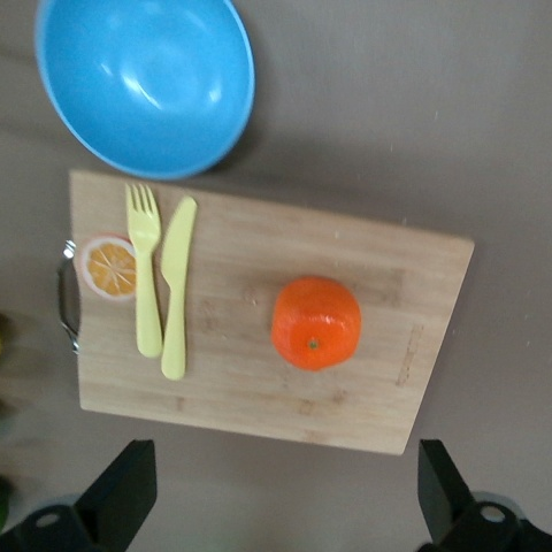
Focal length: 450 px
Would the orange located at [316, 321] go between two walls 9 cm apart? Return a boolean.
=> true
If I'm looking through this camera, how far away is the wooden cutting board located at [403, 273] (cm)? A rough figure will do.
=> about 38 cm
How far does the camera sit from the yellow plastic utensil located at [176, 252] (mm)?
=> about 368 mm
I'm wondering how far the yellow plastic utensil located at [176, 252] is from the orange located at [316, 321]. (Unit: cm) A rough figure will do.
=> about 13 cm
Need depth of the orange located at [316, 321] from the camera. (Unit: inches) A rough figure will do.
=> about 13 in
